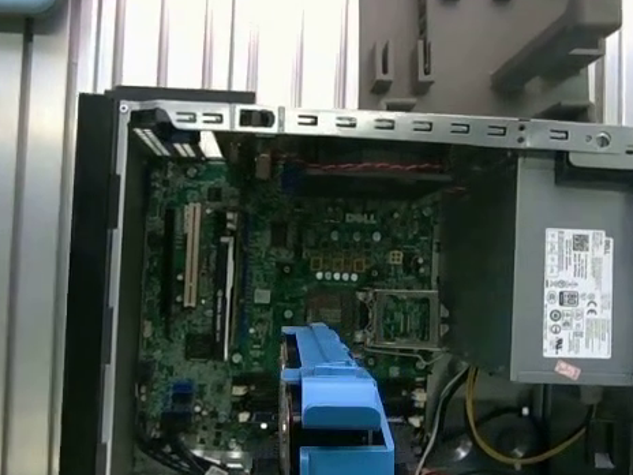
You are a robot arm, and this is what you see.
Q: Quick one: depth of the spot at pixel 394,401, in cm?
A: 45.1 centimeters from the camera.
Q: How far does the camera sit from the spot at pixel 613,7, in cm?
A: Maybe 35.8 centimeters.
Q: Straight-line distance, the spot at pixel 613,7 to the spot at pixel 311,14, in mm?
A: They're about 243 millimeters apart.
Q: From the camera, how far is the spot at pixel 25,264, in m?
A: 0.459 meters, roughly.
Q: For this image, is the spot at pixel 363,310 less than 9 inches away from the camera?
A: no
